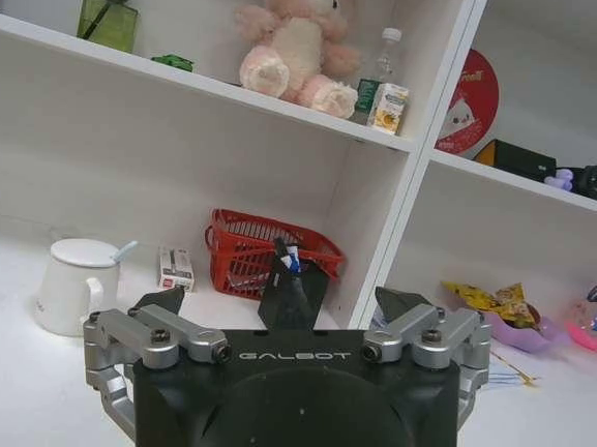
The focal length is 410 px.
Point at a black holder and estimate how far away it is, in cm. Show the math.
Position in the image: (292, 286)
Endpoints: (265, 288), (321, 304)
Size in pixels = √((321 − 265)² + (304 − 288)²) = 58 px
Physical size ≈ 9.3 cm
Depth = focal length × physical size / size in pixels = 410 × 9.3 / 58 = 65.7 cm
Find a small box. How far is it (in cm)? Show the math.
Position in the image: (175, 266)
Endpoints: (160, 268), (193, 270)
Size in pixels = √((193 − 160)² + (270 − 268)²) = 33 px
Physical size ≈ 5.9 cm
Depth = focal length × physical size / size in pixels = 410 × 5.9 / 33 = 73.3 cm
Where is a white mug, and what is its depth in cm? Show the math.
Position in the image: (81, 284)
Endpoints: (68, 336), (94, 240)
Size in pixels = √((94 − 68)² + (336 − 240)²) = 99 px
Physical size ≈ 11.9 cm
Depth = focal length × physical size / size in pixels = 410 × 11.9 / 99 = 49.3 cm
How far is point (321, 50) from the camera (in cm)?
71.5
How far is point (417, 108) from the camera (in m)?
0.651
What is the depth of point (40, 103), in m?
0.744
